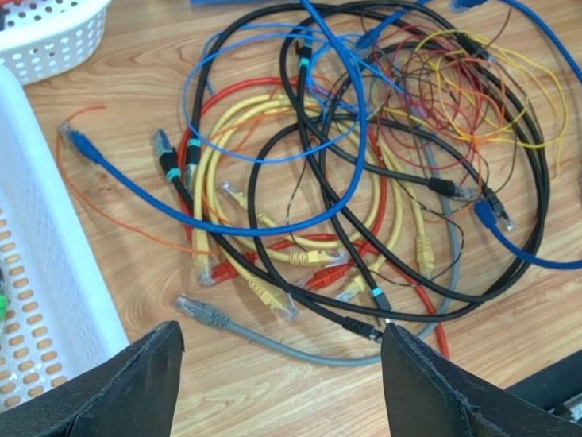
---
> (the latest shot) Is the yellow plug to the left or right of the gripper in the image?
right
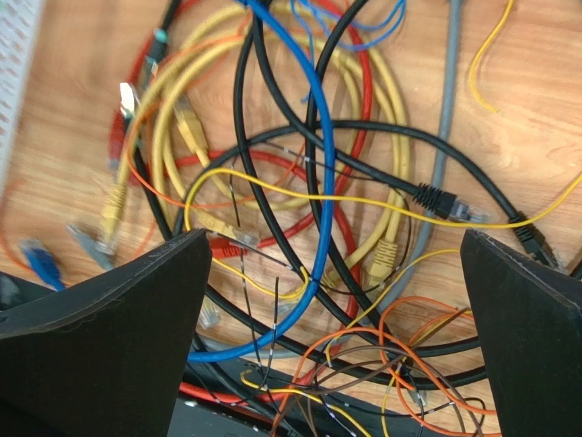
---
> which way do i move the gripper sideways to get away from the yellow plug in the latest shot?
right
